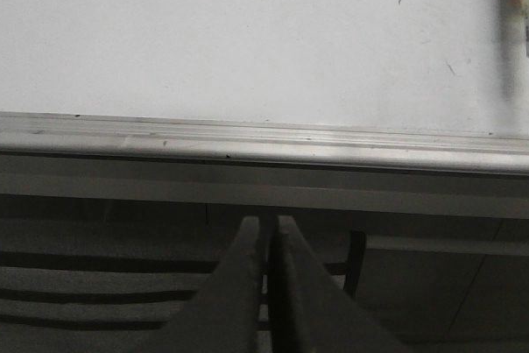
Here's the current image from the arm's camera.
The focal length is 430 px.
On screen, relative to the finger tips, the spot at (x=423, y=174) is higher.
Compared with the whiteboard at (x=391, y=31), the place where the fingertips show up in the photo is lower.
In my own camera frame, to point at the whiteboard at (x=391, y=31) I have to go up.
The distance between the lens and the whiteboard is 22.6 centimetres.
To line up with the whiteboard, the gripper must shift right.
